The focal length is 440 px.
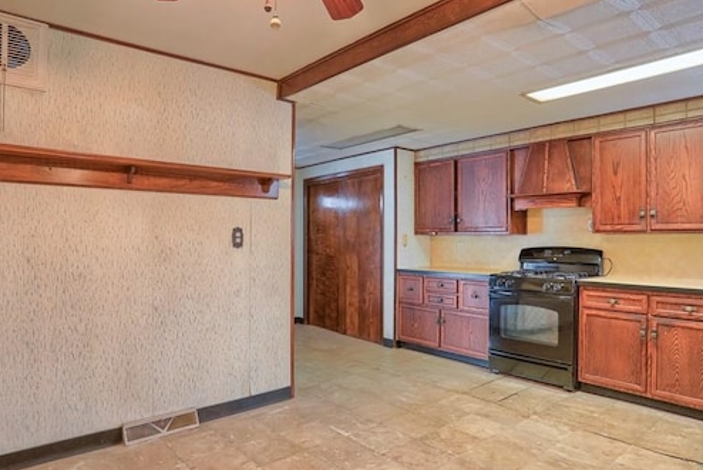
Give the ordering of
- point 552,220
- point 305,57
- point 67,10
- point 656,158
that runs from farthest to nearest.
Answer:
point 552,220 > point 656,158 > point 305,57 > point 67,10

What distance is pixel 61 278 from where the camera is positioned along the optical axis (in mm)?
2530

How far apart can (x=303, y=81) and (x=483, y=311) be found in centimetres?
284

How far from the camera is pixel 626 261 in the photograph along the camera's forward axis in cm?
413

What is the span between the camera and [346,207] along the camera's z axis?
5.99m

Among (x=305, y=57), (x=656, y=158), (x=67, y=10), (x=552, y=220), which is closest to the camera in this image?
(x=67, y=10)

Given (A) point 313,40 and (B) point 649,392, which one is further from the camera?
(B) point 649,392

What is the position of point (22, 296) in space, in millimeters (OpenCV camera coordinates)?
(-1841, 345, 2413)

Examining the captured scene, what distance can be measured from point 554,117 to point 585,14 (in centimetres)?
200

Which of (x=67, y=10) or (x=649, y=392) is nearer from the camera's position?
(x=67, y=10)

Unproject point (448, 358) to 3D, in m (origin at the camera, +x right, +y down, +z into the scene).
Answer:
(1.04, 1.32, 4.82)

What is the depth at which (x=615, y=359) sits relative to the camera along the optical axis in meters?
3.61

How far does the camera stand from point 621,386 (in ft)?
11.8

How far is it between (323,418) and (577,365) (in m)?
2.20

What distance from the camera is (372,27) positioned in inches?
100

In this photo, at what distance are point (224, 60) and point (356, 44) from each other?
0.96 meters

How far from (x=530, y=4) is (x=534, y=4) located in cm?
2

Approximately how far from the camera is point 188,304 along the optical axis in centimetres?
302

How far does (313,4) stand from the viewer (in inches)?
89.8

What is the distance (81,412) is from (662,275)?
453 centimetres

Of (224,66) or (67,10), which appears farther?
(224,66)

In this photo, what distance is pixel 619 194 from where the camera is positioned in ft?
12.8

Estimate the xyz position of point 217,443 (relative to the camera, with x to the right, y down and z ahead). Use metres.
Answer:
(-0.84, 1.30, 2.76)
